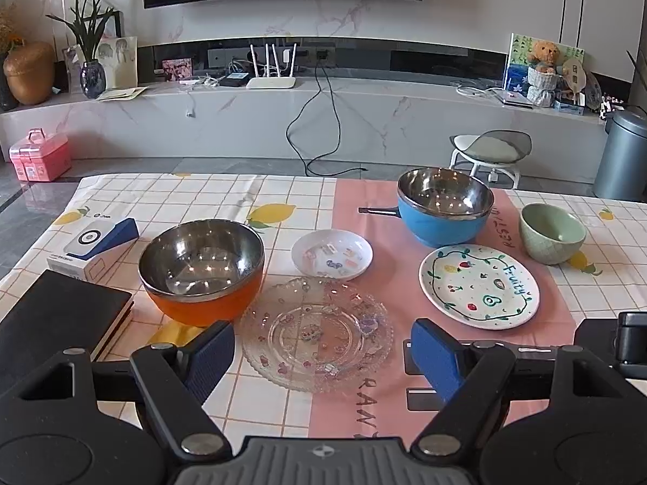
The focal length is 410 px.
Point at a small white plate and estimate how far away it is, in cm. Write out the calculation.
Pixel: (332, 255)
Edge pixels: (291, 249), (373, 259)
Apparent span = √((373 − 291)² + (259 − 249)²) = 83 px
True span ≈ 9.7 cm
Depth = focal length × true span ÷ apparent span = 410 × 9.7 ÷ 83 = 47.9 cm
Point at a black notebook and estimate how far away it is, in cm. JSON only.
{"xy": [45, 329], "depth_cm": 33.3}
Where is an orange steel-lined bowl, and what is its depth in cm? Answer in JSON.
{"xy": [202, 272], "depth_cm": 39.4}
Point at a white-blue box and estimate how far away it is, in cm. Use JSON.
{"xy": [96, 248], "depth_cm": 44.0}
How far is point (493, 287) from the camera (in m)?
0.428
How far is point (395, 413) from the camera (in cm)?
30.8
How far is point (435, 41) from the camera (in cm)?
154.7
